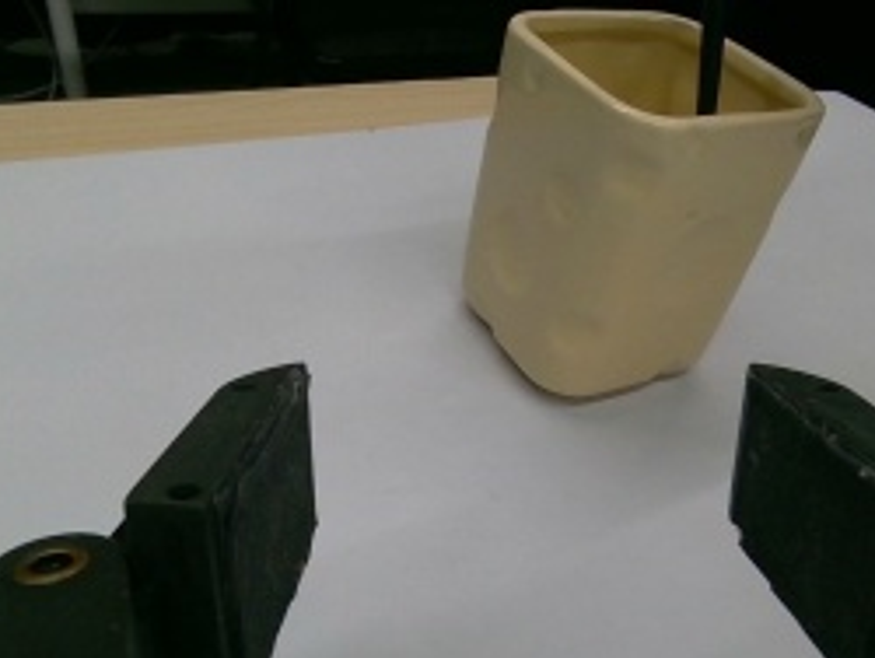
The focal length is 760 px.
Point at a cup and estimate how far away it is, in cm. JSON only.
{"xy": [631, 187], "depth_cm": 21.5}
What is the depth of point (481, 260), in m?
0.284
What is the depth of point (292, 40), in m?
1.086
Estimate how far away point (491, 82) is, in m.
0.537
